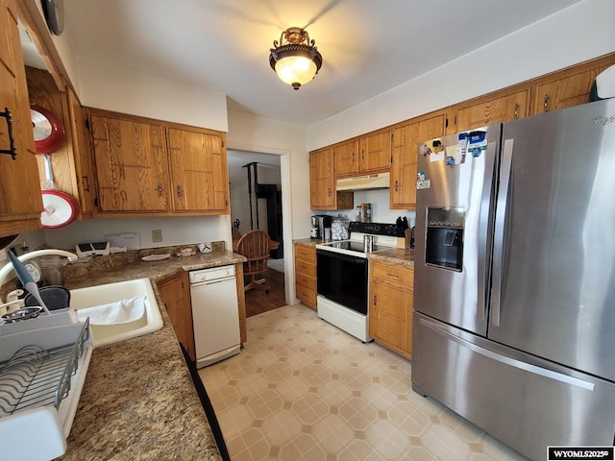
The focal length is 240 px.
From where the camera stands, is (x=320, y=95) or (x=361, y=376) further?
(x=320, y=95)

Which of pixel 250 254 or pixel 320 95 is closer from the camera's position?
pixel 320 95

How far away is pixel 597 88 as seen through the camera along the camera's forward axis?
3.74ft

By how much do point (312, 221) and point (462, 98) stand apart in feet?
6.98

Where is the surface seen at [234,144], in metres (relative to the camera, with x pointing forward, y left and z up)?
(2.75, 0.84, 0.99)

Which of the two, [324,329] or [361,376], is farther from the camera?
[324,329]

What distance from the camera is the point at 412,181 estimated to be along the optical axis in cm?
219

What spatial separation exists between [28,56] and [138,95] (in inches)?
31.8

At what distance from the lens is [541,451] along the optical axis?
1221mm

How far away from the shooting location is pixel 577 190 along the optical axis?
1061mm

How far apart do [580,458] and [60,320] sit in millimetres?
2270

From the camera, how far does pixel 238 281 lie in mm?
2242

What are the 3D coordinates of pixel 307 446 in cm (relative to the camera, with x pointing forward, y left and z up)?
(142, 0, -128)

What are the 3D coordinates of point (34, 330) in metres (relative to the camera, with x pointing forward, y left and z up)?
(0.74, 0.84, -0.31)

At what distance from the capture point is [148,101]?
6.56 ft

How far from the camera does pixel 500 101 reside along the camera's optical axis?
1.67m

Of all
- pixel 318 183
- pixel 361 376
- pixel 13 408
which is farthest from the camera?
pixel 318 183

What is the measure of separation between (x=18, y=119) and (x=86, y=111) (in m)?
1.57

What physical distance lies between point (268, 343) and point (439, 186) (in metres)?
2.12

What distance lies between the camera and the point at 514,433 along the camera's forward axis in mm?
1293

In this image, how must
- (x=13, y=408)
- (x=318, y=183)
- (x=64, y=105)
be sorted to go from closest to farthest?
(x=13, y=408) → (x=64, y=105) → (x=318, y=183)

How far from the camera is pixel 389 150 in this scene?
237cm

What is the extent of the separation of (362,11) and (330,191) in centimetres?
188
